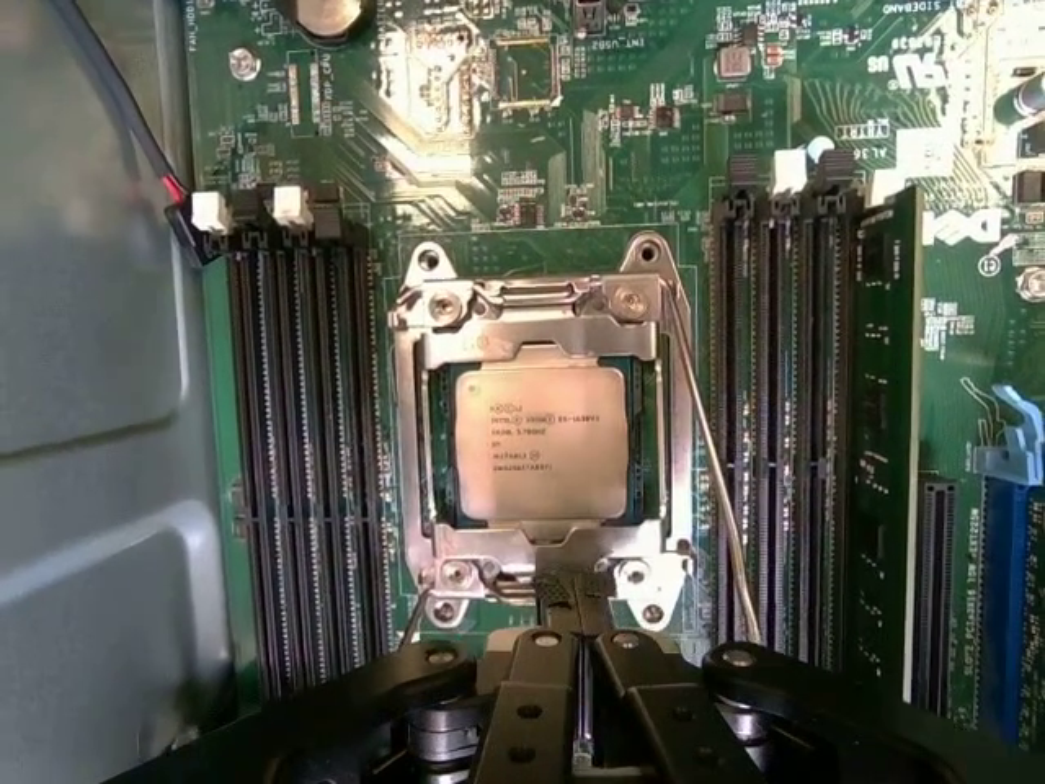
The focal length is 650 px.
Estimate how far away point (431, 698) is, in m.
0.095
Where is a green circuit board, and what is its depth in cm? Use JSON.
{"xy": [490, 196], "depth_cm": 16.6}
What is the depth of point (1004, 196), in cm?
15.5
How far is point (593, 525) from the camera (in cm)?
16.4
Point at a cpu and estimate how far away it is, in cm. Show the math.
Position in the image: (539, 443)
Edge pixels: (456, 437), (627, 434)
Apparent size = √((627 − 456)² + (437 − 434)²) = 171 px
Real size ≈ 4.3 cm
Depth = focal length × real size ÷ apparent size = 650 × 4.3 ÷ 171 = 16.3 cm
